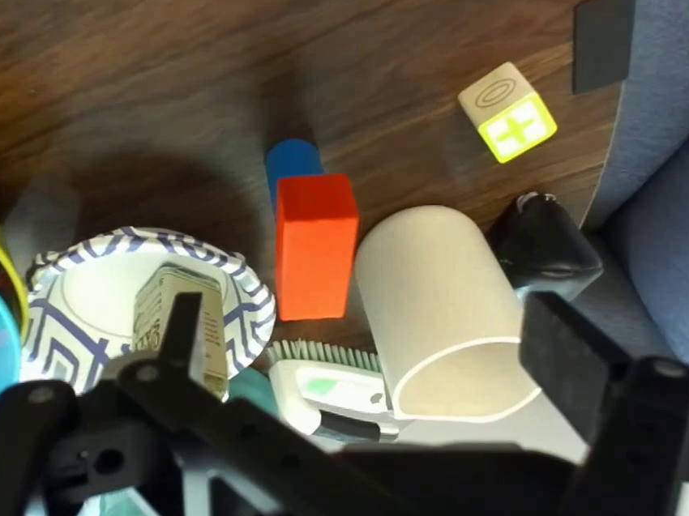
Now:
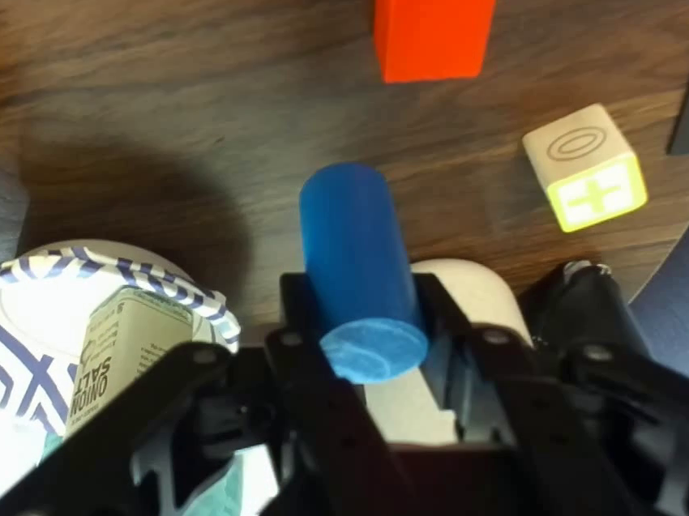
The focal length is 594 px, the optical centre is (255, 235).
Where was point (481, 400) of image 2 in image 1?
on the gripper
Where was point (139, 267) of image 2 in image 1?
[175, 237]
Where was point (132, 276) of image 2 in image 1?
[170, 244]
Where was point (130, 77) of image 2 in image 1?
[150, 91]
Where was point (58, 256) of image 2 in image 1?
[112, 235]
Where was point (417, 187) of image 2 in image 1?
[383, 149]
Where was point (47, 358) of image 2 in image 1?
[103, 340]
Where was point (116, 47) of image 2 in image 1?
[138, 70]
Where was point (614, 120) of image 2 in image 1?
[523, 71]
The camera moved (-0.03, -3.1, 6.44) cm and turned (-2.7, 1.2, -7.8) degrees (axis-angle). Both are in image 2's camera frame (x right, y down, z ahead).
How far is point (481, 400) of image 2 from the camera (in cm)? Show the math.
Match in image 1: it moves with the camera, so can't triangulate
Depth ≈ 11.1 cm
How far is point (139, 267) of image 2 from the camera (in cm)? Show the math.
Match in image 1: (175, 237)
Lens distortion: small
Without the rotation = (175, 237) rotated by (2.7, -1.2, 7.8) degrees = (165, 197)
Parallax in y = 197 − 267 = -70 px
Pixels from centre = 197 − 235 = -38 px
Depth = (focal length × move down − pixels from centre × move ahead) / parallax = (594 × (-3.1) − (-38) × 6.44) / (-70) = (-1841.4 − (-244.72)) / (-70) = -1596.68 / (-70) = 22.8 cm
